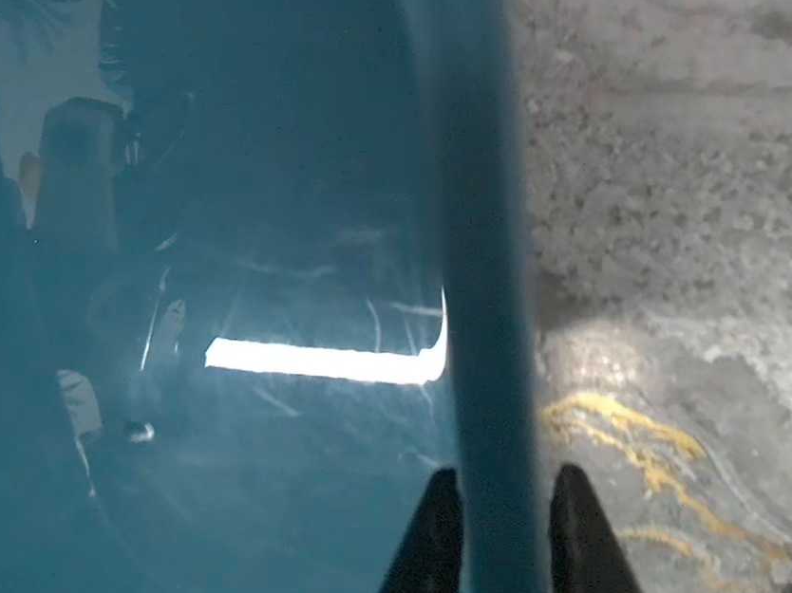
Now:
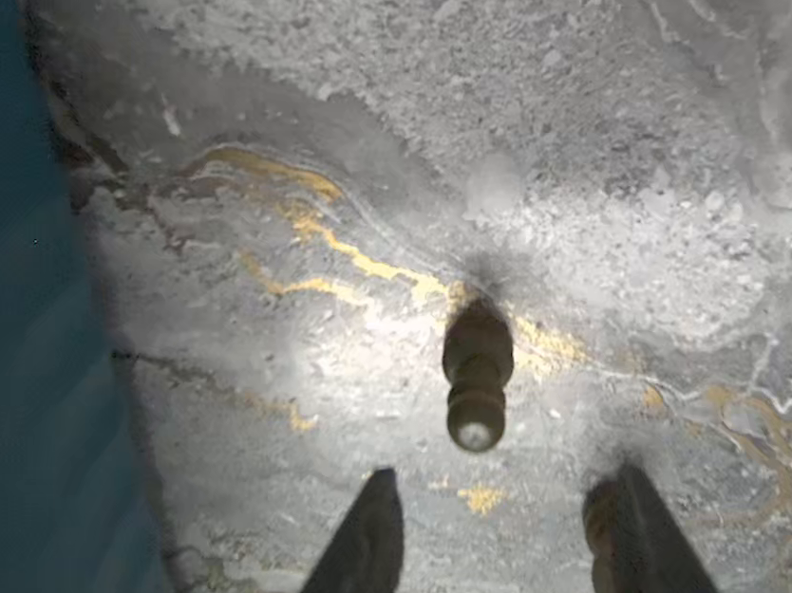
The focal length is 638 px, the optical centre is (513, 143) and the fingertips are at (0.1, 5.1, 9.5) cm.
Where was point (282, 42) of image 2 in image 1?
[679, 300]
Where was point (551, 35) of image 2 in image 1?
out of view
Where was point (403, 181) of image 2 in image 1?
[775, 450]
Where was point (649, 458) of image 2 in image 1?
out of view
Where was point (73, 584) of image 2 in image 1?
out of view
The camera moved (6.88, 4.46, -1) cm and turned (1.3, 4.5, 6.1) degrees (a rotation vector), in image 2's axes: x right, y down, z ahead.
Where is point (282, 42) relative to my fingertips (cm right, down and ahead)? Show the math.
Same point in image 1: (679, 300)
Lens distortion: small
With the camera's turn undone = (679, 300) rotated by (-1.3, -4.5, -6.1) degrees = (643, 297)
Parallax in x = 643 - 282 = 361 px
Pixels from centre = 643 - 513 = 130 px
Depth = (focal length * move right - pixels from centre * move ahead) / parallax = (638 * 6.88 - 130 * (-1)) / 361 = (4389.44 - (-130)) / 361 = 4519.44 / 361 = 12.5 cm
Right of the camera ~ -4.5 cm
Down from the camera ~ -1.8 cm
From the fingertips = (right, down, depth) - fingertips = (-4.5, -1.8, 12.5) - (0.1, 5.1, 9.5) = (-4.6, -6.9, 3.0) cm
Is that point where the fingertips would close? no
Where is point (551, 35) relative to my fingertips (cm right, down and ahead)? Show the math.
Same point in image 1: out of view, so can't triangulate
Depth by eye ~ 12.7 cm
Right of the camera ~ 0.7 cm
Down from the camera ~ -2.0 cm
From the fingertips = (right, down, depth) - fingertips = (0.7, -2.0, 12.7) - (0.1, 5.1, 9.5) = (0.6, -7.1, 3.2) cm
Is that point where the fingertips would close? no
